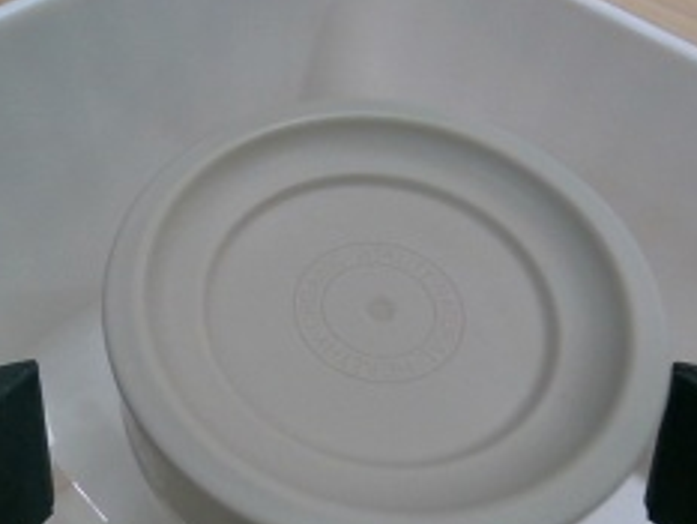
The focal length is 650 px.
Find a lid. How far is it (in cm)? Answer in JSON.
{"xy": [384, 327], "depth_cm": 9.6}
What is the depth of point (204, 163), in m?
0.10
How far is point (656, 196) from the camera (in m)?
0.14
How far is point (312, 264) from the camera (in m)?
0.10
